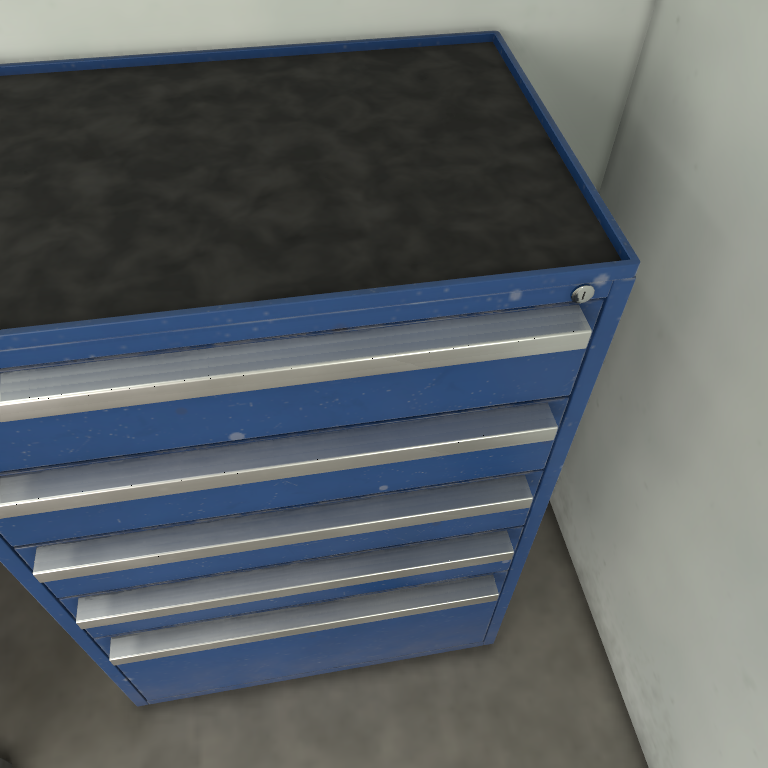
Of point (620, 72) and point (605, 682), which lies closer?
point (620, 72)

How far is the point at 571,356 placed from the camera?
0.70m

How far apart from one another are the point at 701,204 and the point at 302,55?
1.741ft

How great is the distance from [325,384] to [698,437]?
1.831ft

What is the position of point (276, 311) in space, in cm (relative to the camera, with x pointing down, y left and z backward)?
(-6.0, 9.0, -58.2)

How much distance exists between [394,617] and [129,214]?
2.325 ft

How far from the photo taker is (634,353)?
1.09 metres

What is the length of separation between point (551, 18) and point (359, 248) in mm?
500

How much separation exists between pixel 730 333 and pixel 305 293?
545 mm

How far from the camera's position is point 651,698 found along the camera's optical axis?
3.884 feet

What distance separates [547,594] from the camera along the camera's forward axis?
1.43 m

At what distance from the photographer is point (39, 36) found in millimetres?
814

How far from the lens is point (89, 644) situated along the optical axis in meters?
1.03

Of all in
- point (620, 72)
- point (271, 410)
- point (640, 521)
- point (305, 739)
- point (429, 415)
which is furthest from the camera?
point (305, 739)

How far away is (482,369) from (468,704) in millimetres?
859

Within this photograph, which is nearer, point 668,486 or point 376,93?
point 376,93

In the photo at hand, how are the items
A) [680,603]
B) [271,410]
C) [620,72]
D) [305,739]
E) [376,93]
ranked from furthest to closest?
[305,739], [680,603], [620,72], [376,93], [271,410]

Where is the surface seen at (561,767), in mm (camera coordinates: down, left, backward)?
(676, -313, -1230)

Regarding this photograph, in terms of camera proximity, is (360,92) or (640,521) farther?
(640,521)

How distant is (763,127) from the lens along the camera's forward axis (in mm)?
744

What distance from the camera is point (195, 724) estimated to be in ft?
4.15

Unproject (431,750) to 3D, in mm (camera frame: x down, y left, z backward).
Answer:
(653, -85, -1244)

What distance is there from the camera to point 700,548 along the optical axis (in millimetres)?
972
